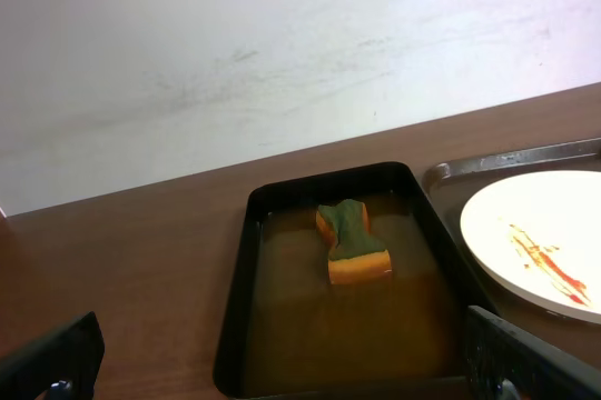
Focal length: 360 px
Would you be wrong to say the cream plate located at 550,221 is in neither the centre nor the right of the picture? yes
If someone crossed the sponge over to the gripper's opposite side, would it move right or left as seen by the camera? left
